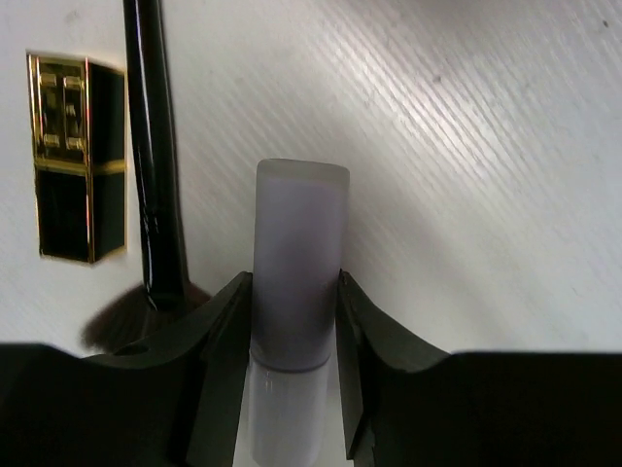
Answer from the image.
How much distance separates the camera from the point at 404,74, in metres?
0.13
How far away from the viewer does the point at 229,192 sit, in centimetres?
15
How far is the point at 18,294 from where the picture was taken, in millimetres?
178
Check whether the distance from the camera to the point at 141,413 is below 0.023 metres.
no
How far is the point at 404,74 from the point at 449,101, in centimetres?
2
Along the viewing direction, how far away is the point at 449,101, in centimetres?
13
